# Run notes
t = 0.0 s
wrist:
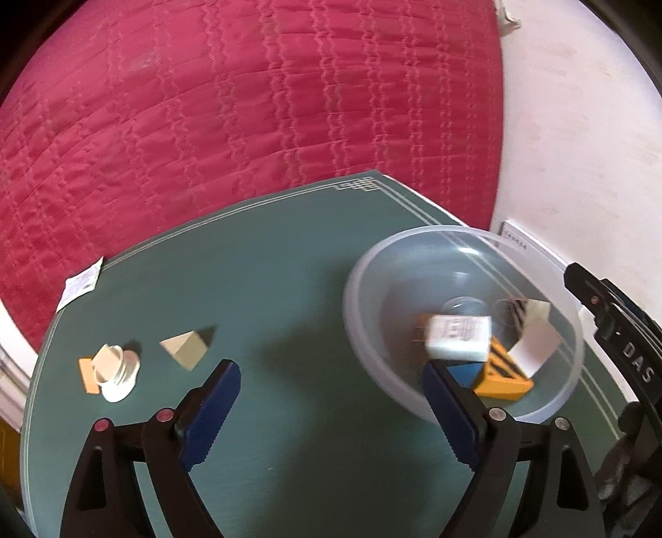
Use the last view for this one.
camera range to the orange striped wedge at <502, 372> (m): 0.141
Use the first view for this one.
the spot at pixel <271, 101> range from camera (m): 0.370
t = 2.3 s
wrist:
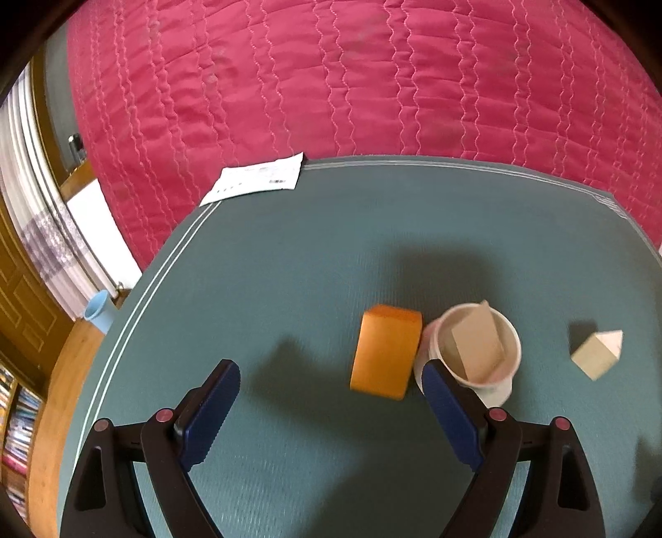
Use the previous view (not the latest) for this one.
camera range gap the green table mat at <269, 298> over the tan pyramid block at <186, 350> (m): 0.069
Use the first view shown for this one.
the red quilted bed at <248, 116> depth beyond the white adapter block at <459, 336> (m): 0.218
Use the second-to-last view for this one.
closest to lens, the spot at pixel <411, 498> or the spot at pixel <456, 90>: spot at pixel <411, 498>
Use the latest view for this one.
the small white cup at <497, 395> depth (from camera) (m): 0.100
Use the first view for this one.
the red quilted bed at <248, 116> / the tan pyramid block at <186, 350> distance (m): 0.418
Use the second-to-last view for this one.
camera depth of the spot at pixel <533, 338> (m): 0.155
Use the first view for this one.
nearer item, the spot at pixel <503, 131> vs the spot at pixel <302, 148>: spot at pixel <302, 148>
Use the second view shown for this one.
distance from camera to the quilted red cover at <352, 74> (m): 0.267
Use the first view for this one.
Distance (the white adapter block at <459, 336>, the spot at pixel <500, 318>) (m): 0.091
